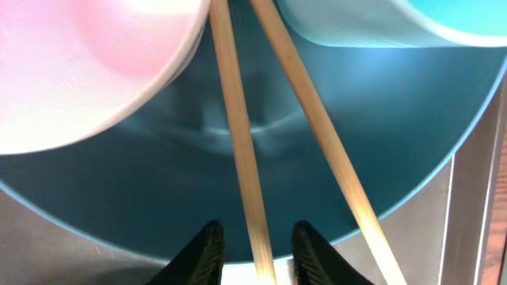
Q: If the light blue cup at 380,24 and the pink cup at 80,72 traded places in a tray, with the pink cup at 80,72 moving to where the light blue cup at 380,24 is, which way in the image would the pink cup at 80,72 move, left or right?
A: Right.
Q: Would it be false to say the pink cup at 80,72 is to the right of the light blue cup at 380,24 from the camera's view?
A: Yes.
